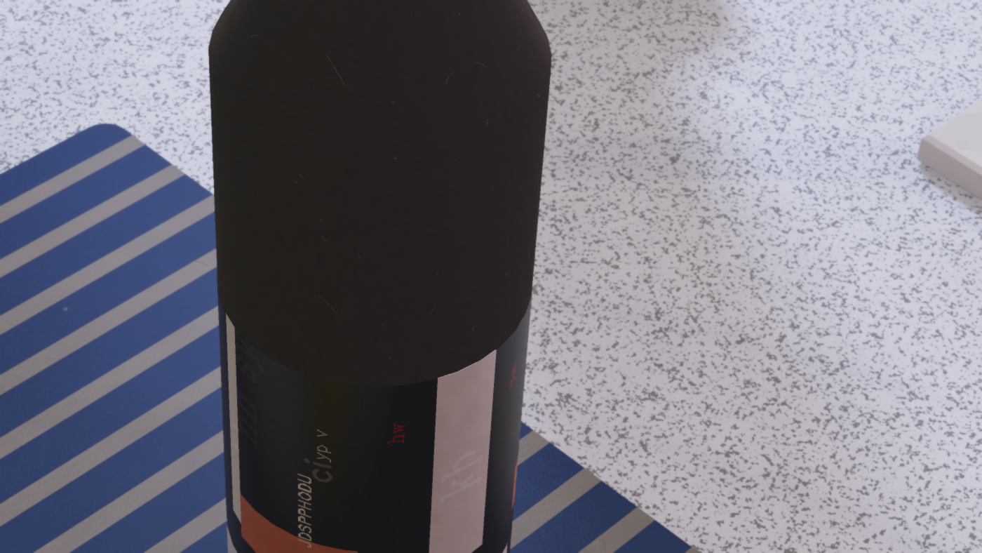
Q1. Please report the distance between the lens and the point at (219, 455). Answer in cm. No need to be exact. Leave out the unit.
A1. 80

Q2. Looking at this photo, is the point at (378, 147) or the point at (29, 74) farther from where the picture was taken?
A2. point at (29, 74)

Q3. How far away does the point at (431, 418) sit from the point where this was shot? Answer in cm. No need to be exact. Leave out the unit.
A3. 62

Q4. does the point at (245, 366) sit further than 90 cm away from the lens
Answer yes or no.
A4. No

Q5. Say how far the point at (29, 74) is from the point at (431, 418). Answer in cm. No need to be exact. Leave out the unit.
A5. 39

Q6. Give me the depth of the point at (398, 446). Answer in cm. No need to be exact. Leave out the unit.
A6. 63

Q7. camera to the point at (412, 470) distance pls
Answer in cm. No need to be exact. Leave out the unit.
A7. 63

